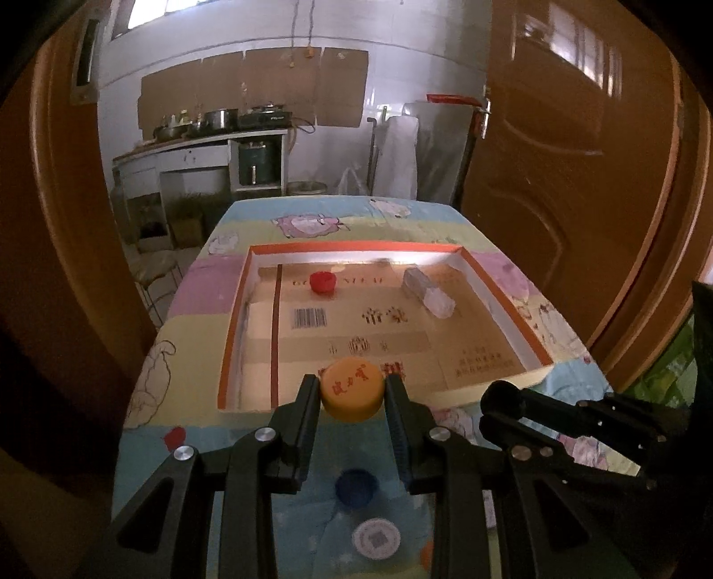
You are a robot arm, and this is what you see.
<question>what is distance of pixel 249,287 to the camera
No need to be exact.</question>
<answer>Around 0.30 m.</answer>
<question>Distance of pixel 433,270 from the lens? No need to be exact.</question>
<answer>Around 0.37 m.</answer>
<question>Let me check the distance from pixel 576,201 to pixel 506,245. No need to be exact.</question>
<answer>Around 0.34 m.</answer>
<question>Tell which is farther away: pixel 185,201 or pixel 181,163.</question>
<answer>Pixel 185,201.</answer>
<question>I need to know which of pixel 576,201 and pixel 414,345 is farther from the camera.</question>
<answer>Pixel 576,201.</answer>
